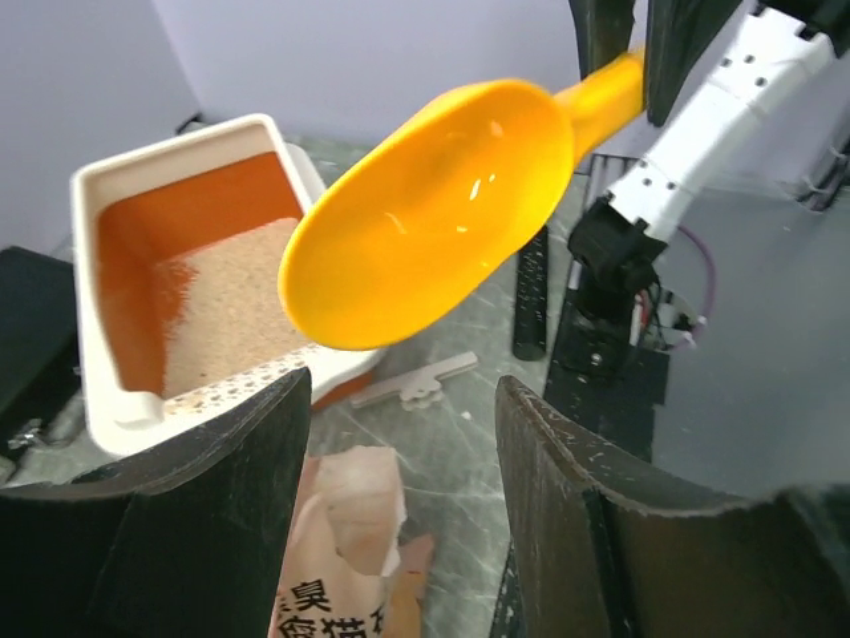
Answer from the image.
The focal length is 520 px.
> Is a small rightward camera yaw a good way to centre the handle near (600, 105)? Return JSON.
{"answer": "yes"}
> After exchanging the two side halves of this picture, would the right half contain the handle? Return JSON.
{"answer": "no"}
